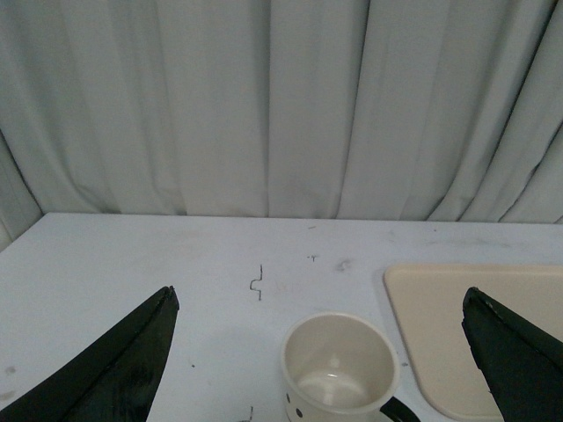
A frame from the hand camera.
Using depth, how far is point (101, 113) from point (250, 215) (cm)? Number only.
27.1

Using depth, how far is point (110, 245) from point (414, 396) (cm)? Number only.
46.2

Using depth, how far is point (51, 391) from point (229, 264) (cm)? Number only.
44.7

Looking at this photo, is point (250, 215) or point (51, 391) farther from where the picture was taken?
point (250, 215)

70 cm — is point (101, 113) closer than that to the camera? Write 1 for yes and 0 for no.
1

